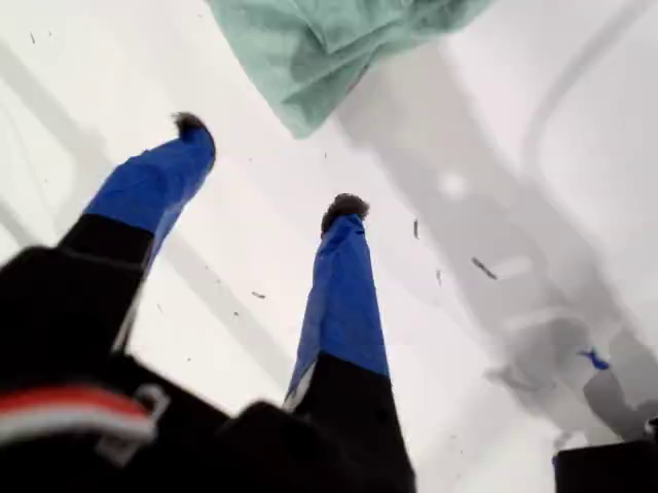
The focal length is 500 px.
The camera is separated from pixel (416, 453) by 328 millimetres.
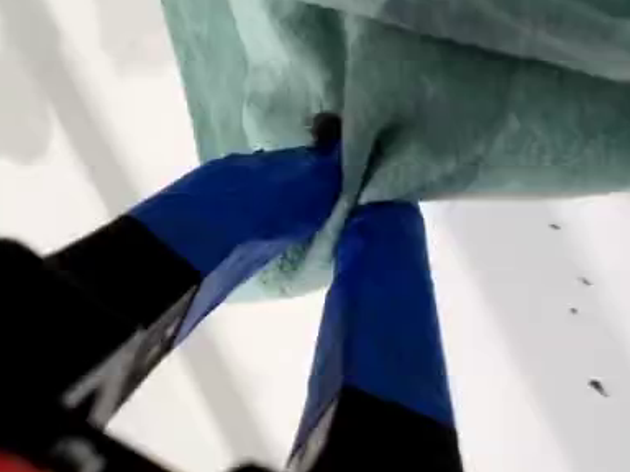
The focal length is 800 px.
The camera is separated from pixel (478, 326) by 202 millimetres.
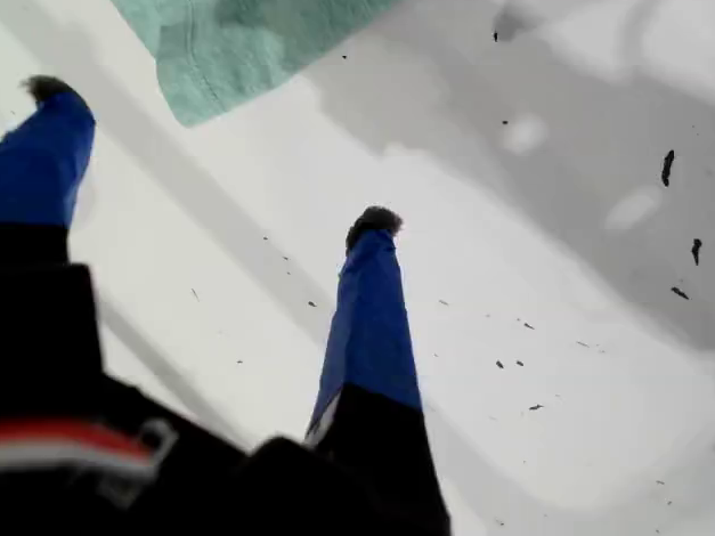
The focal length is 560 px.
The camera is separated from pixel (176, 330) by 346 millimetres.
